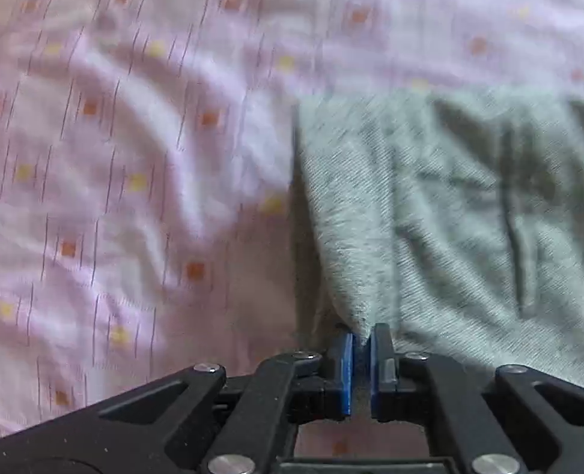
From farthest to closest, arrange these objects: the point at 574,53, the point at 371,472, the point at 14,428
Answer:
the point at 574,53
the point at 14,428
the point at 371,472

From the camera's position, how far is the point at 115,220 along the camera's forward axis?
0.768 feet

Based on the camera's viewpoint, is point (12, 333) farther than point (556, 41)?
No

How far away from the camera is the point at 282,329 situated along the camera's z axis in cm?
22.7

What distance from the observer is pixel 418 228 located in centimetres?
17.3

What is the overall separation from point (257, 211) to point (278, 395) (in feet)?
0.514

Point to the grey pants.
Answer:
(571,222)

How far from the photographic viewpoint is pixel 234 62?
24.6cm

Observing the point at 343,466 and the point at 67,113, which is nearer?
the point at 343,466

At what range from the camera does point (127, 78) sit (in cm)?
24.4

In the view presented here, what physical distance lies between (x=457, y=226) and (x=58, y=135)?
22.8 centimetres

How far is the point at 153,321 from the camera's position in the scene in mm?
227

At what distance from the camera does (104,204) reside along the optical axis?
0.235 meters

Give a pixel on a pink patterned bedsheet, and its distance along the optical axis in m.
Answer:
(120, 108), 0.242 m

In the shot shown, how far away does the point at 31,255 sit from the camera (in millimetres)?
231

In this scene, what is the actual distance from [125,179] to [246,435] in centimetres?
19.8

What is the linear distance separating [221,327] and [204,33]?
17.1cm

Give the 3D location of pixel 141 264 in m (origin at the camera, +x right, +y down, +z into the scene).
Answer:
(-0.081, 0.015, 0.231)

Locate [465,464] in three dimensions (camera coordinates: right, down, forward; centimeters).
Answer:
(2.5, 3.5, 5.7)
